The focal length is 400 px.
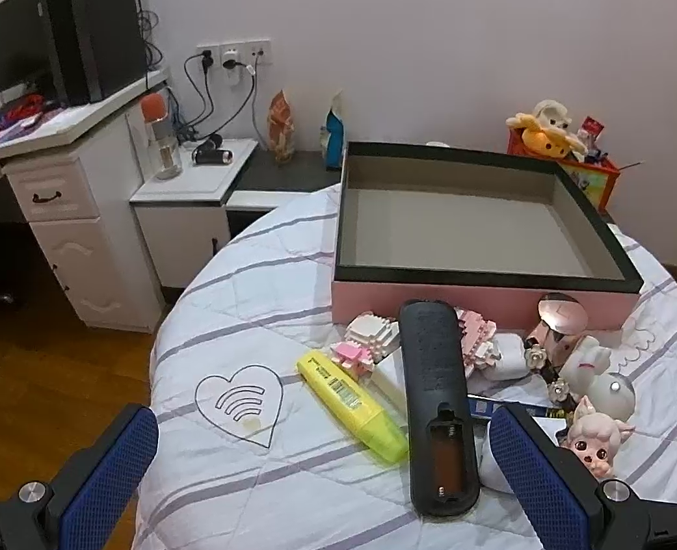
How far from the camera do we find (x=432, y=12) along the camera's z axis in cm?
98.0

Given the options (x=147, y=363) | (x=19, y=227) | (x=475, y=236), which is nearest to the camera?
(x=475, y=236)

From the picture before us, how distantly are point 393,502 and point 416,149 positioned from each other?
1.281ft

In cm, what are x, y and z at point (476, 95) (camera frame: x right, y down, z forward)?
(44.1, -57.2, 113.2)

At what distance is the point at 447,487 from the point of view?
8.31 inches

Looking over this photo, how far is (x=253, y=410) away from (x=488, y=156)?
40.1 cm

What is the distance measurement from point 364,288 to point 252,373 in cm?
10.6

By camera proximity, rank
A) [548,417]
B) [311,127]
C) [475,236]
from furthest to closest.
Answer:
[311,127] → [475,236] → [548,417]

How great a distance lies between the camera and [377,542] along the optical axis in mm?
197

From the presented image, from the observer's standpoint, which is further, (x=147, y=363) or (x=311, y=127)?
(x=311, y=127)

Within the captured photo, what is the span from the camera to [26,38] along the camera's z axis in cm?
88.2

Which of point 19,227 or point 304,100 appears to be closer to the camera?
point 304,100

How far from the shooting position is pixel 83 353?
116.7cm

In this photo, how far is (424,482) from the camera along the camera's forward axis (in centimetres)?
21.3

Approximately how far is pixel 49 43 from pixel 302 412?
3.834 feet

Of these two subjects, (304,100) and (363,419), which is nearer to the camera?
(363,419)

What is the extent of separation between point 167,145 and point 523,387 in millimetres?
1110

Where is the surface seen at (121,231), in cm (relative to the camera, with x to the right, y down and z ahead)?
(-62.0, -12.9, 102.6)

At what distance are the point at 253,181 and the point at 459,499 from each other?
1080mm

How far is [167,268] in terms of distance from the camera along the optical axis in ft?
4.02

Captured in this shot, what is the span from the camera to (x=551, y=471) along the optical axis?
7.3 centimetres

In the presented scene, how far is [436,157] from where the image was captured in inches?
18.55

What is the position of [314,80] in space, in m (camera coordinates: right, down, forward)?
(-0.070, -0.614, 1.162)
